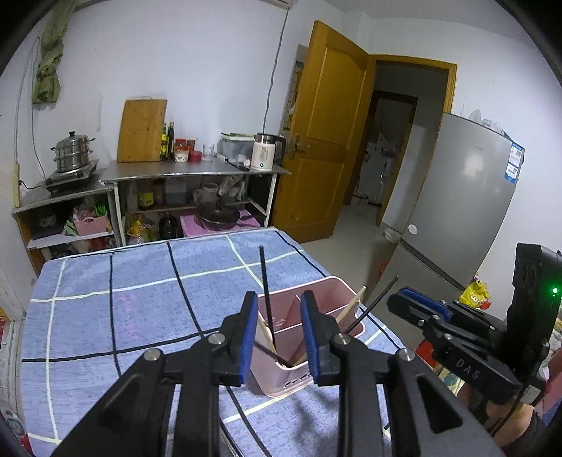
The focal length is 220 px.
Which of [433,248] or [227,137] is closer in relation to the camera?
[433,248]

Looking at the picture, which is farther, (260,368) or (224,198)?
(224,198)

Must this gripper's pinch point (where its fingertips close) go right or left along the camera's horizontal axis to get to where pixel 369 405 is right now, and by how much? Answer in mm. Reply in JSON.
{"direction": "right", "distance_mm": 27}

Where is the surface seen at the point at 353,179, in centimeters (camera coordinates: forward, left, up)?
(324.5, -122.4, 99.6)

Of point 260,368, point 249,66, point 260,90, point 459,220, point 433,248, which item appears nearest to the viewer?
point 260,368

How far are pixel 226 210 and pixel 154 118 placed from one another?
0.838m

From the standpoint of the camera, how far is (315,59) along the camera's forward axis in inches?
43.86

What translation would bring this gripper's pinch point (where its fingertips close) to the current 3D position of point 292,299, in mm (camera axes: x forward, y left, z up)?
(176, -22, -49)

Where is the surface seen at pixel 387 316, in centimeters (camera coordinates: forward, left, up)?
(122.9, -72.1, -48.8)

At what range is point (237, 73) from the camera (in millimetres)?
1243

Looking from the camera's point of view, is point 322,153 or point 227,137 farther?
point 322,153

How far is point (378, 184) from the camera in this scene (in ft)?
12.186

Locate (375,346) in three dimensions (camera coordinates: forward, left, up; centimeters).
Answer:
(37.3, -19.8, -21.3)

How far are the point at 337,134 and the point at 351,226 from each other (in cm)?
140.0

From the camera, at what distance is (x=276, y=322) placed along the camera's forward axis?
12.32 inches

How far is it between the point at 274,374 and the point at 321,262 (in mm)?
1673

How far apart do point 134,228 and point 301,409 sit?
149.9cm

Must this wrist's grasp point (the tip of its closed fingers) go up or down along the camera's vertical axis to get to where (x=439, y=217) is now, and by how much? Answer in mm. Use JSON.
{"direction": "up", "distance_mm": 159}

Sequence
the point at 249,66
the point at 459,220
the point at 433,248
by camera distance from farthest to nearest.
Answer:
the point at 249,66 > the point at 433,248 > the point at 459,220

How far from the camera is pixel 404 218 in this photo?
2643 mm

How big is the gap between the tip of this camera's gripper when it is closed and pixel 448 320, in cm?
15.8

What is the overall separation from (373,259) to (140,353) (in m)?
2.209

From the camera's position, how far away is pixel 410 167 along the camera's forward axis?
237.8 centimetres

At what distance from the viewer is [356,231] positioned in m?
2.618

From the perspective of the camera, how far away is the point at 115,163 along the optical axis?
3.489 feet

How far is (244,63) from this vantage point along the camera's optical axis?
121.7 centimetres

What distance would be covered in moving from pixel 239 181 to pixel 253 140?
1.183ft
